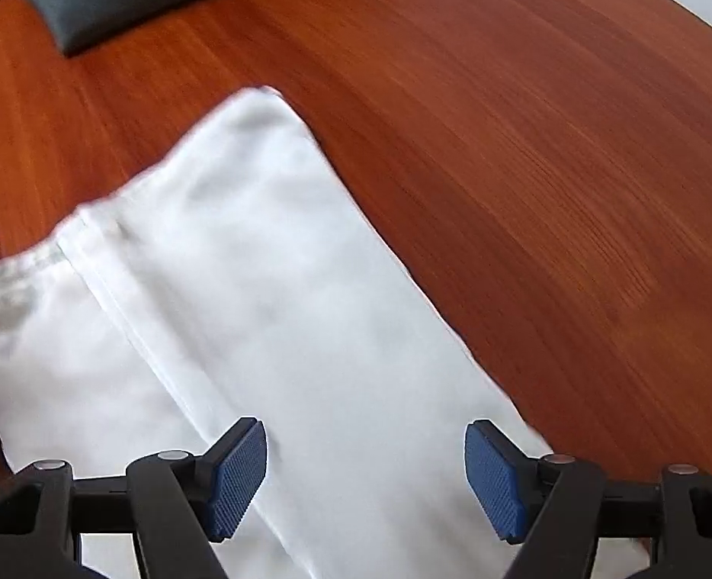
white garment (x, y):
(261, 282)
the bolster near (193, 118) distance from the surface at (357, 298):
no bolster in view
